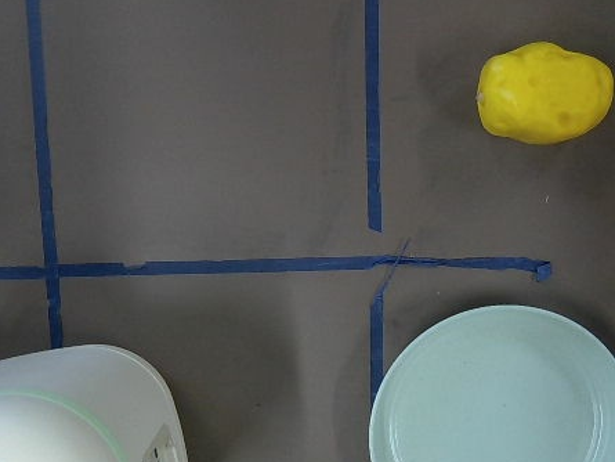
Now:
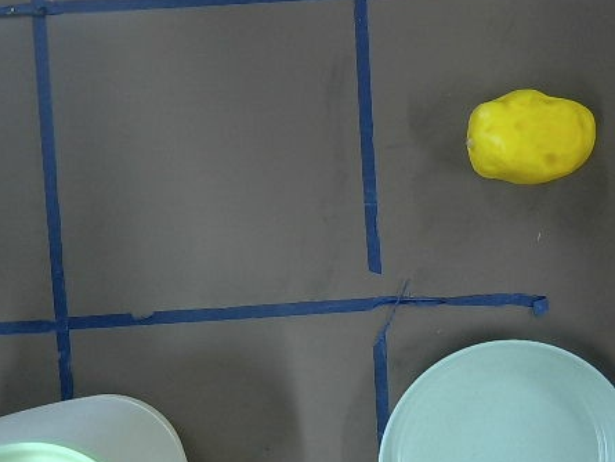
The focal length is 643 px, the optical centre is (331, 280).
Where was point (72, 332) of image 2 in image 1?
[62, 280]
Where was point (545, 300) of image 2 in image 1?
[548, 266]
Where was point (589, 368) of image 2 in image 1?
[589, 337]
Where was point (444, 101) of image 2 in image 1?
[455, 52]
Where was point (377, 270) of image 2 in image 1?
[378, 227]
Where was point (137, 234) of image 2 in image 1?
[130, 181]
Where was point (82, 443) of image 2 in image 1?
[67, 394]
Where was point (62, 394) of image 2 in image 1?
[52, 342]
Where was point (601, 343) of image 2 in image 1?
[604, 312]
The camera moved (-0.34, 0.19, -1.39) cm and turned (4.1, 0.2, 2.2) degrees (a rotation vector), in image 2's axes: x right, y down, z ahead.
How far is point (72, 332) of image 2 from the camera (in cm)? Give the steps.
In image 1: (62, 280)
Lens distortion: small
With the camera's turn undone = (62, 280) rotated by (-4.1, -0.2, -2.2) degrees = (60, 337)
Shift in x = 60 - 72 = -12 px
Pixels from centre = 60 - 331 = -271 px
Depth = (focal length * move right - pixels from centre * move ahead) / shift = (643 * (-0.34) - (-271) * (-1.39)) / (-12) = (-218.62 - 376.69) / (-12) = -595.31 / (-12) = 49.6 cm
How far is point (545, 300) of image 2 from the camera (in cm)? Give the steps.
In image 1: (548, 266)
Lens distortion: small
With the camera's turn undone = (548, 266) rotated by (-4.1, -0.2, -2.2) degrees = (546, 304)
Shift in y = 304 - 300 = 4 px, too small to triangulate
Depth by eye ~ 50.2 cm
